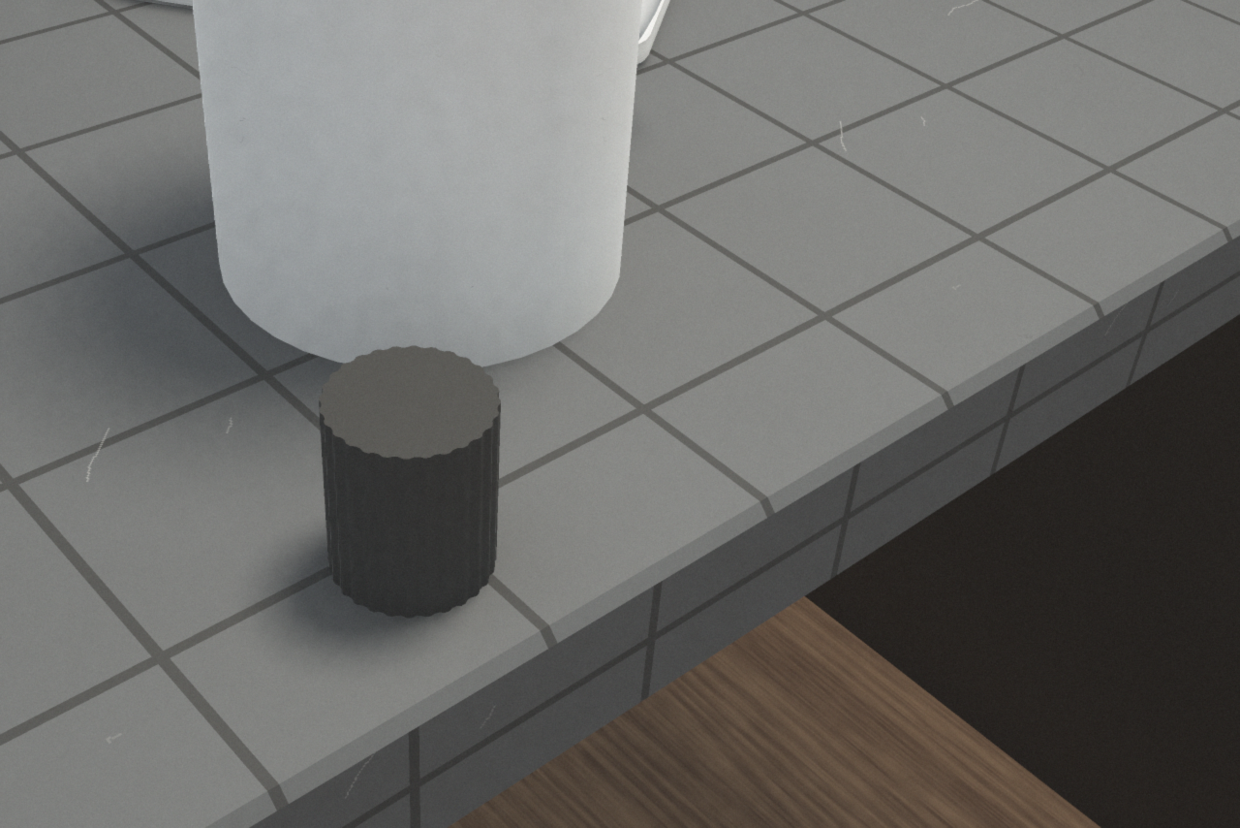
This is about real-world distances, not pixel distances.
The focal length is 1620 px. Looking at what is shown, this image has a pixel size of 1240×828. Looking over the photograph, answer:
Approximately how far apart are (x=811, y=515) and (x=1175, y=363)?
678 millimetres

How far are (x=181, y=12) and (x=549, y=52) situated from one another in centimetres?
15.8

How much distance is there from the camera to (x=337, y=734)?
0.21 meters

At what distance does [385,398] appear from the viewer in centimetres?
22.0

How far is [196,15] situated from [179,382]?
5.9cm

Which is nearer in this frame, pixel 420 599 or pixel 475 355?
pixel 420 599

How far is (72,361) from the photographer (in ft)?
0.88

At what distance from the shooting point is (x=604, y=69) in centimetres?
25.6

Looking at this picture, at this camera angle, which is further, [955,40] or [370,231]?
[955,40]

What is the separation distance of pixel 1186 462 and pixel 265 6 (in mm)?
766

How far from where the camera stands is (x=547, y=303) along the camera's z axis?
0.27 meters

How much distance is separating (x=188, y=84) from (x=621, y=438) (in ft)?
0.47

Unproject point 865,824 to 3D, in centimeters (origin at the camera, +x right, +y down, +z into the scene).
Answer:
(16.0, 26.8, 106.0)

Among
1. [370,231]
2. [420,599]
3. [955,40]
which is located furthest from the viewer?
[955,40]

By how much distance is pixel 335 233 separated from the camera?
257mm

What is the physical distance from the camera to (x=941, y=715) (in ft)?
3.73

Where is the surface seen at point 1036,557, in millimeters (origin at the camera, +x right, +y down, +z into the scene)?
(261, 90, 1021)

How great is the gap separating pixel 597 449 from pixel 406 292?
0.131 ft

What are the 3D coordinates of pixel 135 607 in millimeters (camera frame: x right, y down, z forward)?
(-68, 27, 227)

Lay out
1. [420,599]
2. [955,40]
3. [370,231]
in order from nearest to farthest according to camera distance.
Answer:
[420,599] → [370,231] → [955,40]

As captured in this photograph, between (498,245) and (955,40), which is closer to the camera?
(498,245)

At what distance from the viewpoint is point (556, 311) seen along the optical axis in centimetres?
27.7

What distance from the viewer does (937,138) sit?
1.142 ft
